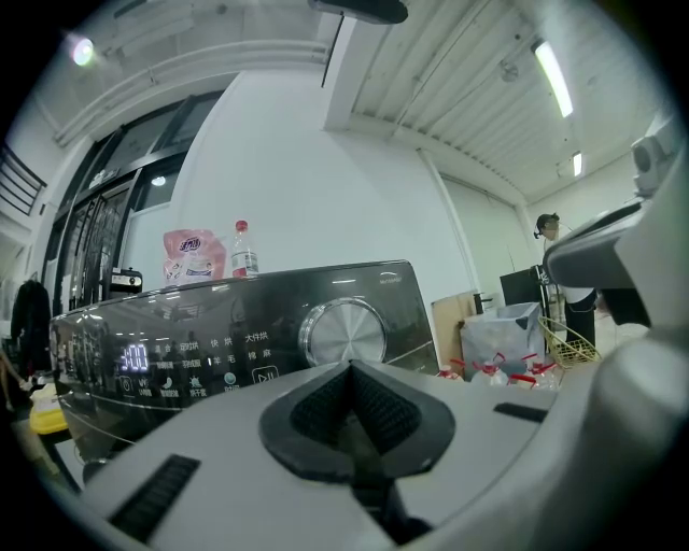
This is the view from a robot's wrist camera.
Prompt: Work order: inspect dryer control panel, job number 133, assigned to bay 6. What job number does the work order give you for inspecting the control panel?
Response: 133

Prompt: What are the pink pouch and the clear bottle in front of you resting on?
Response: On top of the dark appliance

Prompt: Checking: how far is the spot at <231, 379> from my camera right now? Tell me briefly.
Response: About 0.090 metres.

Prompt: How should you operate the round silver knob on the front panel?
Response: Grip it gently and turn

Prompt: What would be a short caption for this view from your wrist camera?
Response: Gripper facing an appliance control panel

